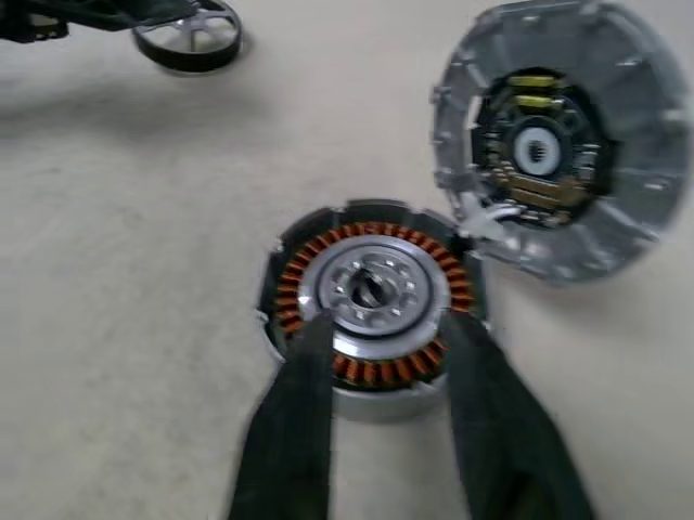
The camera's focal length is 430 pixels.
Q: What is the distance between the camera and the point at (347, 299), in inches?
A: Depth: 6 in.
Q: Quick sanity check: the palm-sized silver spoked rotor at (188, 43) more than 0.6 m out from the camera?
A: no
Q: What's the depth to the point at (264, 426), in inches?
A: 3 in from the camera.
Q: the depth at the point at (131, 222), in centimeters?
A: Close to 22 cm.
